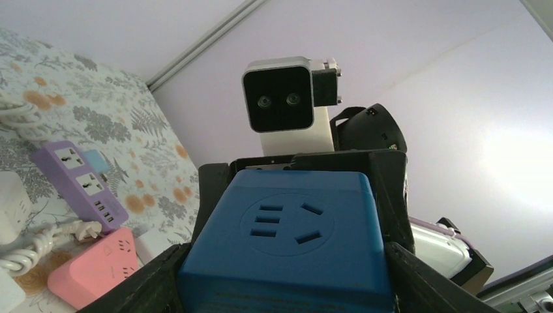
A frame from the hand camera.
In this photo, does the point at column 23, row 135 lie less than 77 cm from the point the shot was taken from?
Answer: Yes
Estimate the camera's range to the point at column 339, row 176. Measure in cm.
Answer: I'd say 11.4 cm.
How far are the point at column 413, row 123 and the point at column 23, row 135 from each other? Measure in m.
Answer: About 0.818 m, straight-line.
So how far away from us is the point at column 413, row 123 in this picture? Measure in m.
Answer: Somewhere near 0.755 m.
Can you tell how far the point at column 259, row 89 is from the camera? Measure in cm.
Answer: Around 17.3 cm.
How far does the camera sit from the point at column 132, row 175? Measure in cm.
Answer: Somewhere near 57.1 cm.
